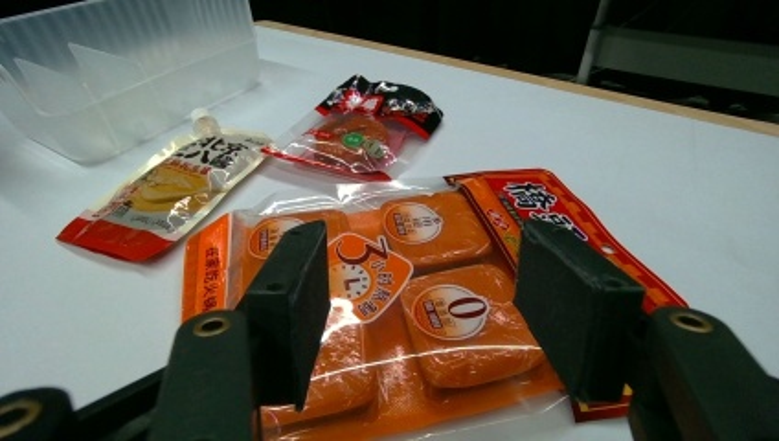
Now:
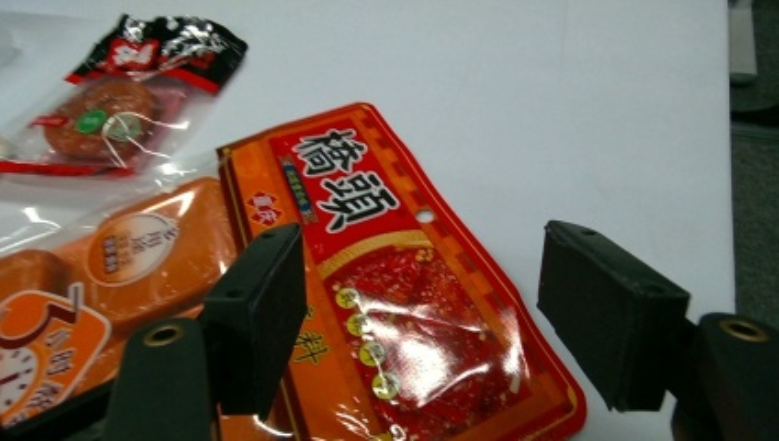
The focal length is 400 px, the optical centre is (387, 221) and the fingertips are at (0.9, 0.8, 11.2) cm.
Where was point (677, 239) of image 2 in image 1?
out of view
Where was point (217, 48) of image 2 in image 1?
[428, 110]
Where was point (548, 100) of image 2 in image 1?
[688, 193]
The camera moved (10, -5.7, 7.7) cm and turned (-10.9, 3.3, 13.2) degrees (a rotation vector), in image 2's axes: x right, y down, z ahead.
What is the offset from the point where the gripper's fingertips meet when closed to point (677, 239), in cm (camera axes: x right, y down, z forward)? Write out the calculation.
In image 1: out of view, so can't triangulate
Estimated depth: about 14.8 cm
Right of the camera = (x - centre x) * depth / focal length = (677 - 387) * 14.8 / 400 = 10.7 cm
Down from the camera = (y - centre y) * depth / focal length = (239 - 221) * 14.8 / 400 = 0.7 cm
From the fingertips = (right, down, depth) - fingertips = (10.7, 0.7, 14.8) - (0.9, 0.8, 11.2) = (9.8, -0.1, 3.6) cm
Between the fingers? no
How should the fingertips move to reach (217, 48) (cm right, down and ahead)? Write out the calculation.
In image 1: (428, 110)
Lens distortion: small
Without the rotation = (428, 110) rotated by (10.9, -3.3, -13.2) degrees = (370, 19)
Disparity in x = 370 - 217 = 153 px
Pixels from centre = 370 - 387 = -17 px
Depth = (focal length * move right - pixels from centre * move ahead) / disparity = (400 * 10 - (-17) * 7.7) / 153 = (4000 - (-130.9)) / 153 = 4130.9 / 153 = 27.0 cm
Right of the camera: about -11.6 cm
Down from the camera: about -11.8 cm
From the fingertips = (right, down, depth) - fingertips = (-11.6, -11.8, 27.0) - (0.9, 0.8, 11.2) = (-12.5, -12.6, 15.8) cm
Between the fingers? no
